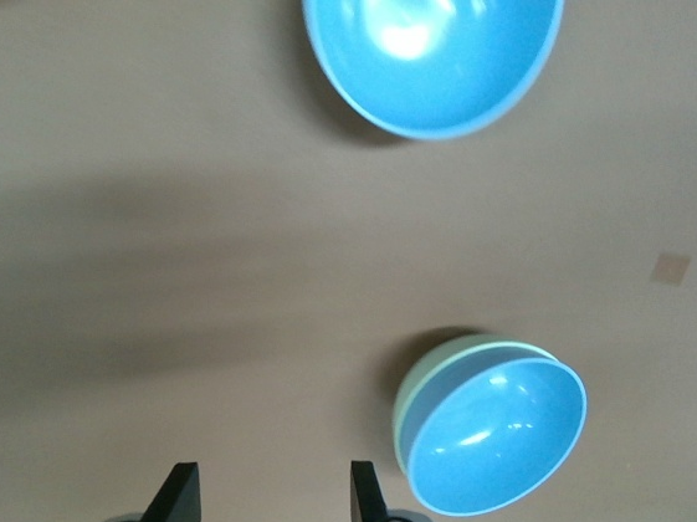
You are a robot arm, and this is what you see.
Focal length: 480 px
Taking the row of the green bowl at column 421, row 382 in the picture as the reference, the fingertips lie below it.
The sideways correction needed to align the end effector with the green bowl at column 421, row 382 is 88mm right.
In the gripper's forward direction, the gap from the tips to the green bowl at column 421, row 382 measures 159mm.
